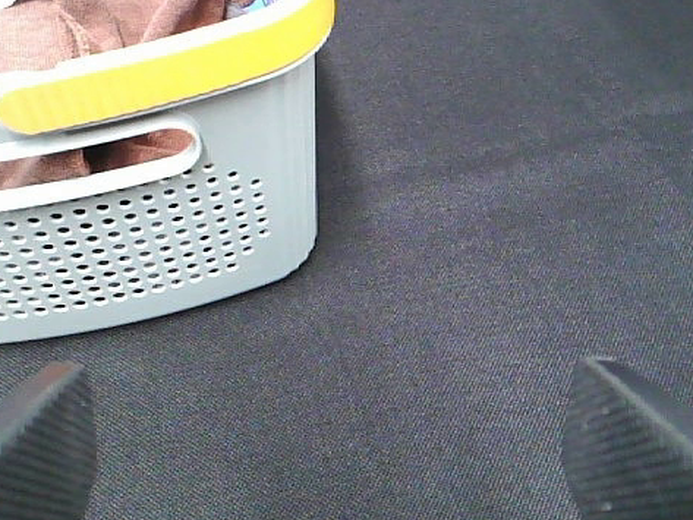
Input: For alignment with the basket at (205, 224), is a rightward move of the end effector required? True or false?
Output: false
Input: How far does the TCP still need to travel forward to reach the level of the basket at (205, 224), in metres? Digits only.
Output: 0.244
